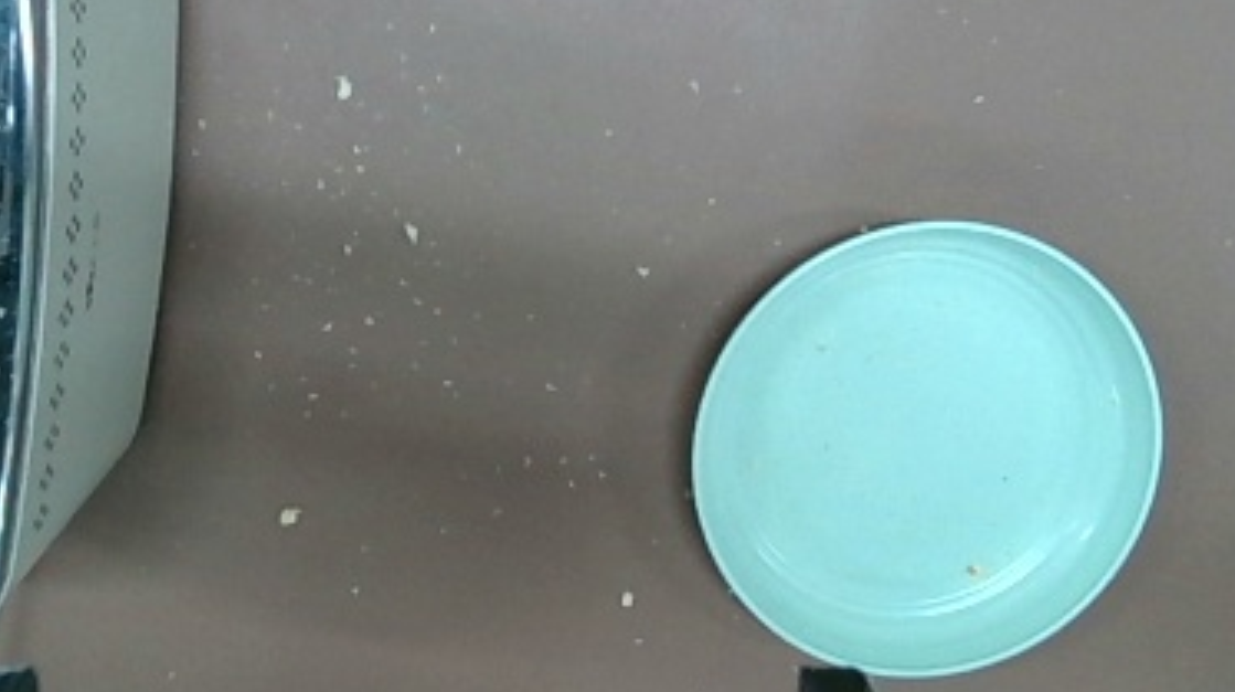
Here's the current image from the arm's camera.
Question: Before I do anything, I need to know how wide the blue plate is. I need it in inches.
Answer: 7.8 inches

